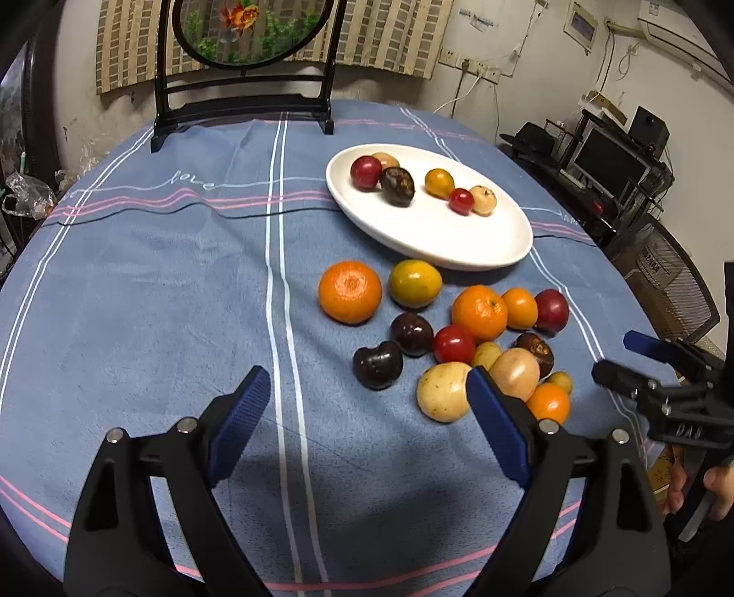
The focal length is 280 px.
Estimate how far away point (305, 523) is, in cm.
10.8
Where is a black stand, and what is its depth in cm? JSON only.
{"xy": [317, 108], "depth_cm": 47.7}
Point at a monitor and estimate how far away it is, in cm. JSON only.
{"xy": [592, 162], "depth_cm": 103.2}
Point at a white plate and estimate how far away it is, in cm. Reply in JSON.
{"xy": [426, 231], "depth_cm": 29.3}
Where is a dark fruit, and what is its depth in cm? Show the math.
Location: (411, 332)
Opposite edges: (397, 316), (428, 351)
Apparent size = √((428 − 397)² + (351 − 316)²) = 47 px
True size ≈ 3.2 cm
Distance = focal length × true size / apparent size = 280 × 3.2 / 47 = 19.1 cm
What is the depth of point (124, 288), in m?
0.177
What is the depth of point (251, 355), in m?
0.173
